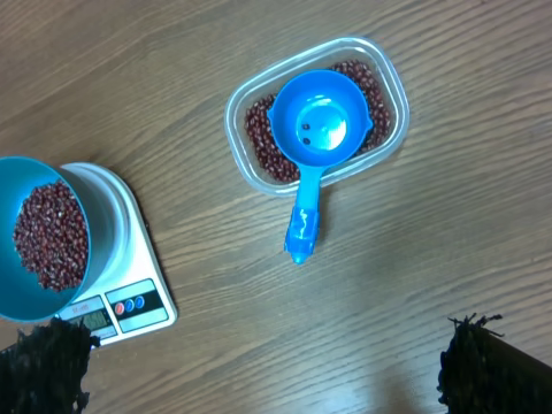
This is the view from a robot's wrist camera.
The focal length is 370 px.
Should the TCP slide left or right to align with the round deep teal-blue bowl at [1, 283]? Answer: left
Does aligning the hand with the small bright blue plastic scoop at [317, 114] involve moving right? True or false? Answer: True
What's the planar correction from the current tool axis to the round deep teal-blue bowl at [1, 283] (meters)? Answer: left 0.298; down 0.177
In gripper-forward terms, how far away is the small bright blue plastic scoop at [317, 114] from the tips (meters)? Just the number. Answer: 0.304
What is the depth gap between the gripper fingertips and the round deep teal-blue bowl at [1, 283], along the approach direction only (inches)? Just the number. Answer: 10.3
